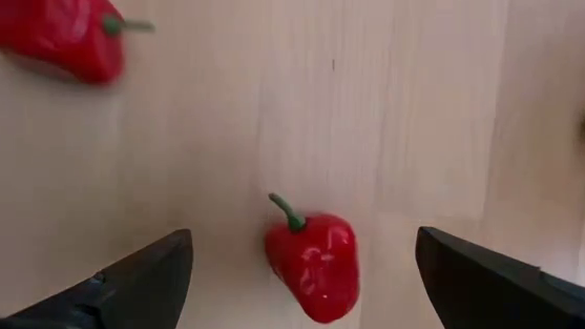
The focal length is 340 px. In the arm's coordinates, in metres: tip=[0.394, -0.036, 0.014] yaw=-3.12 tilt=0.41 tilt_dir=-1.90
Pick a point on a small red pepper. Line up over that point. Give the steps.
Small red pepper: pixel (315, 262)
Spot straight below the gripper: (297, 247)
Error right in the picture ≈ 0.004 m
Error up in the picture ≈ -0.003 m
Picture right, in the arm's axes = (cos(yaw), sin(yaw)) = (cos(-3.12), sin(-3.12)) = (-1.000, -0.022)
Picture up, in the arm's axes = (-sin(yaw), cos(yaw)) = (0.022, -1.000)
Move = error right * picture right + error up * picture up = 0.004 * (-1.000, -0.022) + (-0.003) * (0.022, -1.000) = (-0.004, 0.003) m
Target = tip + move = (0.394, -0.036) + (-0.004, 0.003) = (0.390, -0.033) m
Length of the move = sqrt((-0.004)^2 + 0.003^2) = 0.005 m
Already lined up (within 0.02 m)? 0.005 < 0.02, so yes
